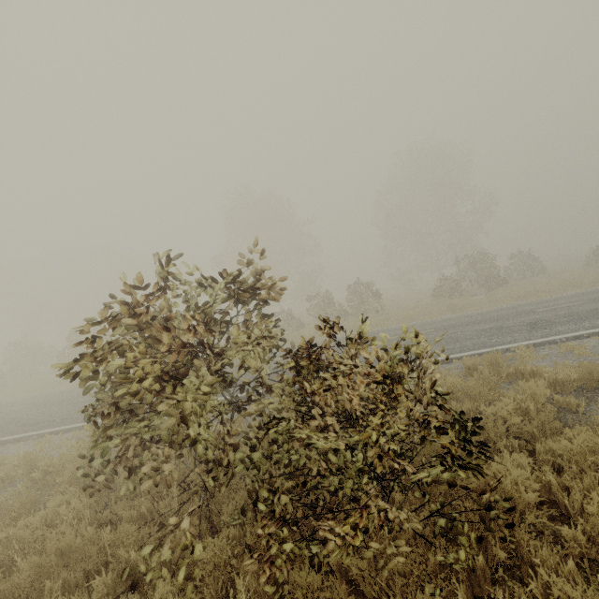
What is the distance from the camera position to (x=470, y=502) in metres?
3.24

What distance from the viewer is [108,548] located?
3504mm

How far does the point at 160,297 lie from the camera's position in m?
3.57

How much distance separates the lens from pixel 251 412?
10.8ft

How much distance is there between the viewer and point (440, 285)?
2302 centimetres

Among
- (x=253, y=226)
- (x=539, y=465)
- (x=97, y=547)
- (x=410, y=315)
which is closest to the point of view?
(x=97, y=547)

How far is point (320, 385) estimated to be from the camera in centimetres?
247

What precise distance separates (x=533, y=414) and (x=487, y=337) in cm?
574

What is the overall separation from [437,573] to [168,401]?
2.89 m

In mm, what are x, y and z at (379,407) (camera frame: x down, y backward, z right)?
(876, -2426, 648)

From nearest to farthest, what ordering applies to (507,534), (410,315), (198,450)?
(198,450), (507,534), (410,315)

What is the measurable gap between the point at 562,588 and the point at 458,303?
17905 millimetres

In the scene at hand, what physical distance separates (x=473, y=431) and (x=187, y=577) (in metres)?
2.96

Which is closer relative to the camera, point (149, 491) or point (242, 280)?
point (242, 280)

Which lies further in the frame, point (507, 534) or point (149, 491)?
point (149, 491)

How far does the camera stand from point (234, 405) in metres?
4.05

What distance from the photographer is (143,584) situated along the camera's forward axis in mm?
3371

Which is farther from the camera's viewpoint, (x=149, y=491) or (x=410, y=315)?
(x=410, y=315)

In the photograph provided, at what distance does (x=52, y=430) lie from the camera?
9.01 m
